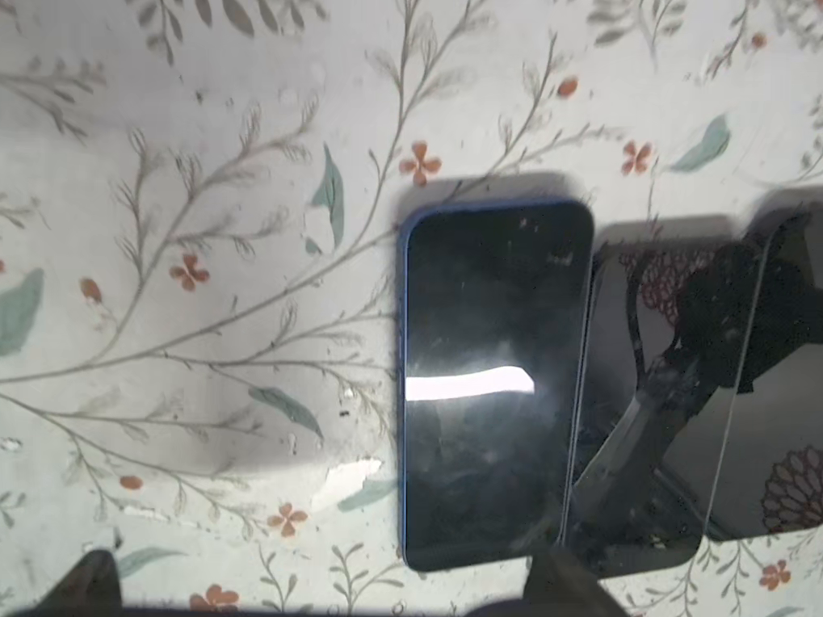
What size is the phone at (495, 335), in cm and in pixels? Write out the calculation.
Actual size ≈ 14.5 cm
Opposite edges: (493, 560), (497, 203)
Size in pixels = √((497 - 493)² + (560 - 203)²) = 357 px
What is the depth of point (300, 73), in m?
0.171
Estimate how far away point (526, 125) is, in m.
0.187
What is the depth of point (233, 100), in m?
0.170
